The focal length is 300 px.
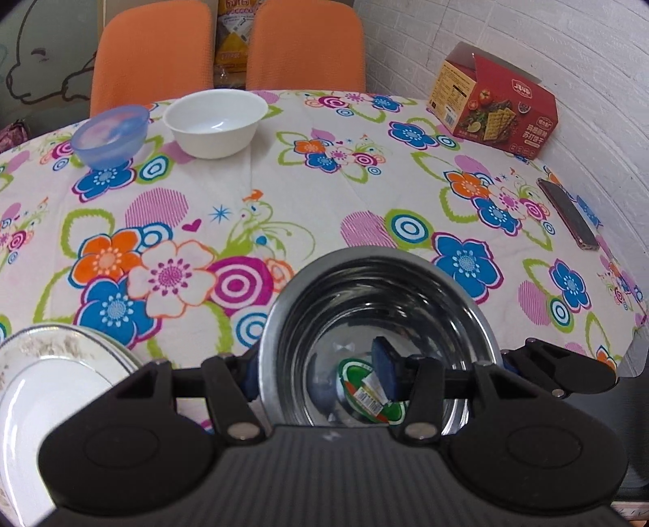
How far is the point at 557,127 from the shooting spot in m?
0.447

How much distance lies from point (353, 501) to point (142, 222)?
0.267 meters

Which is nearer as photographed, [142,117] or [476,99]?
[142,117]

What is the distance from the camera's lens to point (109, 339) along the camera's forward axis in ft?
0.450

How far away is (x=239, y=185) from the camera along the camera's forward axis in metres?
0.272

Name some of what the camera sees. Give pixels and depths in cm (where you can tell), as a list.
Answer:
- green sticker (373, 393): 16.1 cm
- phone (568, 215): 39.1 cm
- white bowl (215, 122): 31.5 cm
- steel bowl (377, 284): 17.2 cm
- blue translucent bowl (110, 134): 27.5 cm
- white plate (53, 389)

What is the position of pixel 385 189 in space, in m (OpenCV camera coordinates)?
(0.054, -0.086, 0.316)

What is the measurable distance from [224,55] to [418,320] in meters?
1.178

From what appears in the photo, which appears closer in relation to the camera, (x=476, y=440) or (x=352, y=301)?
(x=476, y=440)

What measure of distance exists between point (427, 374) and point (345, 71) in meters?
0.956

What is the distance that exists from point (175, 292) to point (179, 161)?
16.4 centimetres

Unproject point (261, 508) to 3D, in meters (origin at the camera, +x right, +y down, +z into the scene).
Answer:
(-0.013, 0.041, 0.038)

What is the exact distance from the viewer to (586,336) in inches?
10.12

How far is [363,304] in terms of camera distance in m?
0.174

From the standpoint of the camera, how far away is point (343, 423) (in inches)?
6.02

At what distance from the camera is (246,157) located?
0.983 ft

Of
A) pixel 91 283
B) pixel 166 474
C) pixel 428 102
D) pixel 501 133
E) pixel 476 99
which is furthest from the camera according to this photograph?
pixel 428 102

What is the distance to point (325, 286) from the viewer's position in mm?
152
